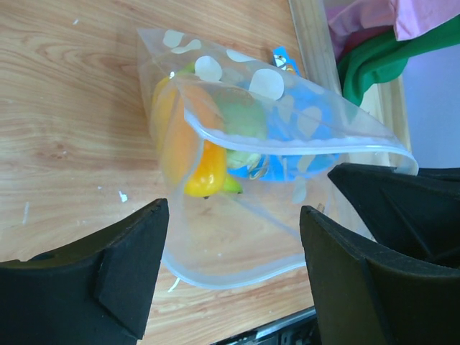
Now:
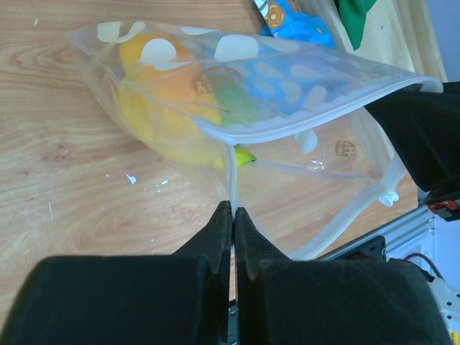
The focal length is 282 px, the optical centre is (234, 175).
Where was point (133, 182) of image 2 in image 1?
[123, 200]
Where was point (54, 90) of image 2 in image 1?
[72, 88]
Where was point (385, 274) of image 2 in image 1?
on the gripper
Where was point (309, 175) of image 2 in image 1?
[289, 230]
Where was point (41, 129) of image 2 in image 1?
[45, 123]
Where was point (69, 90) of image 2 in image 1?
[87, 92]
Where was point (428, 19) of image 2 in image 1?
[404, 116]
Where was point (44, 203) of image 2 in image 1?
[22, 202]
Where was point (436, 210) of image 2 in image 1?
moved
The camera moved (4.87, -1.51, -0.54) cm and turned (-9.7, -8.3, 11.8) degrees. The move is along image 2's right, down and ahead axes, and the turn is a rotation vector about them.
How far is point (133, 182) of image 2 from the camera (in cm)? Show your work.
In image 1: (123, 200)
Lens distortion: small
With the camera's turn undone = (123, 200) rotated by (9.7, 8.3, -11.8) degrees = (171, 169)
Shift in x = 171 − 133 = 38 px
Pixels from centre = 171 − 234 = -63 px
Depth = (focal length × move right − pixels from centre × move ahead) / shift = (282 × 4.87 − (-63) × (-0.54)) / 38 = (1373.34 − 34.02) / 38 = 1339.32 / 38 = 35.2 cm
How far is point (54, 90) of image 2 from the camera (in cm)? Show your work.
In image 1: (72, 88)
Lens distortion: small
With the camera's turn undone = (72, 88) rotated by (9.7, 8.3, -11.8) degrees = (97, 73)
Shift in x = 97 − 54 = 43 px
Pixels from centre = 97 − 234 = -137 px
Depth = (focal length × move right − pixels from centre × move ahead) / shift = (282 × 4.87 − (-137) × (-0.54)) / 43 = (1373.34 − 73.98) / 43 = 1299.36 / 43 = 30.2 cm
